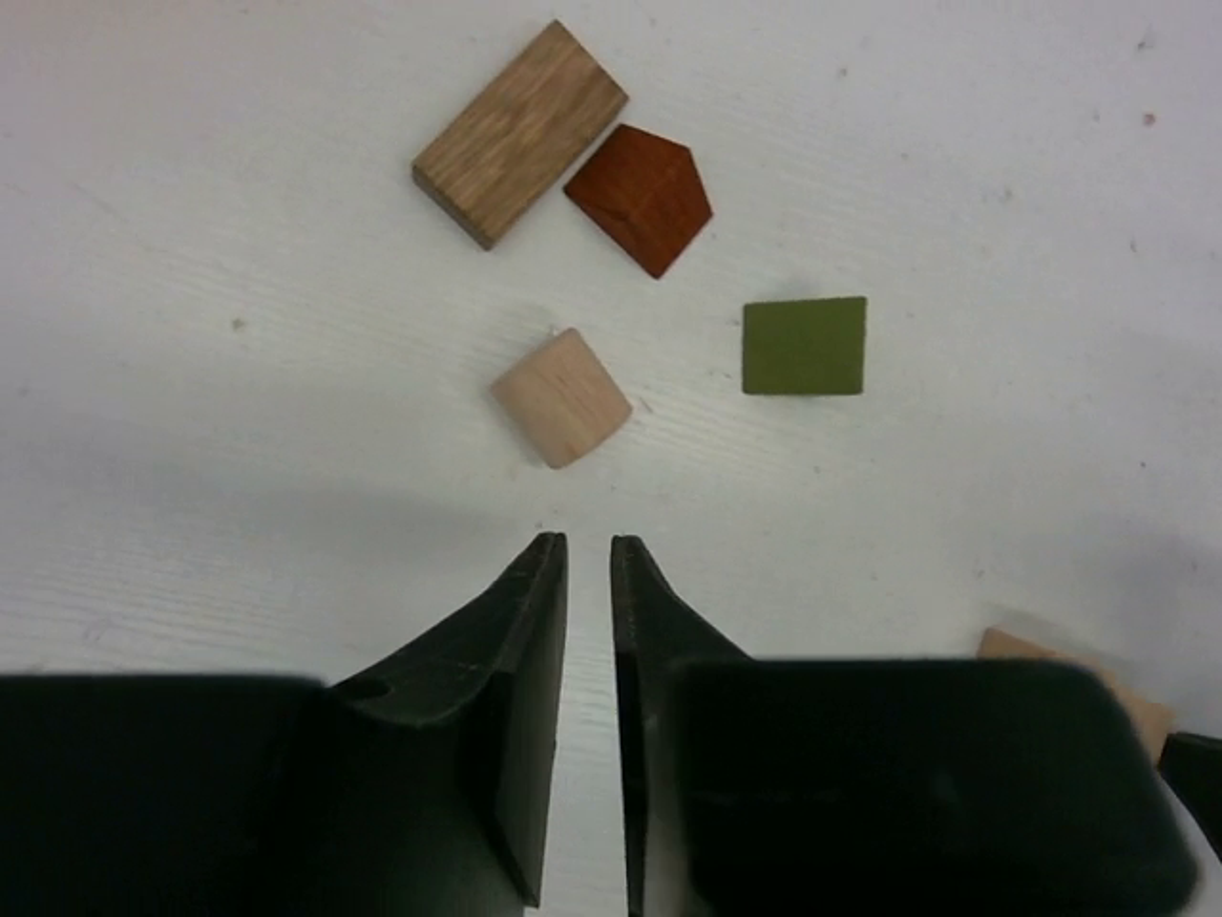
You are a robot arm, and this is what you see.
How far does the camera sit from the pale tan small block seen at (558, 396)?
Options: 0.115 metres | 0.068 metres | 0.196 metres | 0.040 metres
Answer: 0.196 metres
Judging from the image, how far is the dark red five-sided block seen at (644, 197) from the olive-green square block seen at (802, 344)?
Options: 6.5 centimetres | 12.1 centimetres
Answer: 6.5 centimetres
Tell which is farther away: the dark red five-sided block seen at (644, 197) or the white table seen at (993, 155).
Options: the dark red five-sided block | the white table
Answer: the white table
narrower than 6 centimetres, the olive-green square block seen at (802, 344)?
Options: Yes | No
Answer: Yes
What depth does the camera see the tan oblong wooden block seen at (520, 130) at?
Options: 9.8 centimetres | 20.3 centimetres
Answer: 20.3 centimetres
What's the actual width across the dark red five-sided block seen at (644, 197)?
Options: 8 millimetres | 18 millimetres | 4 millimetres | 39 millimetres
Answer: 39 millimetres
